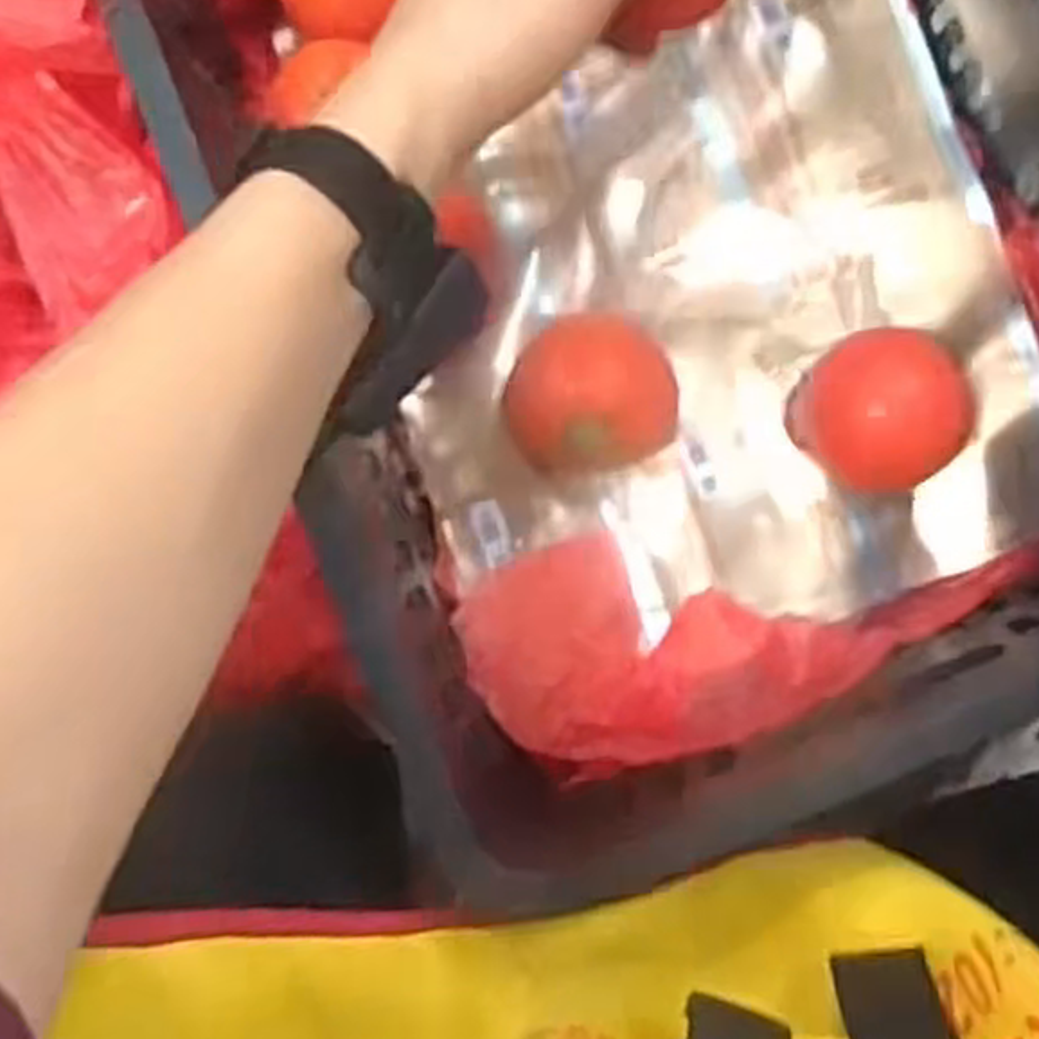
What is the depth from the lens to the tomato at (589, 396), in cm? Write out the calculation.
Edges: (502, 396), (678, 396)
Physical span across the view ~ 7.8 cm
Span in pixels = 678 - 502 = 176 px
Focal length ~ 1300 px
Depth = focal length * physical span / span in pixels = 1300 * 7.8 / 176 = 57.6 cm
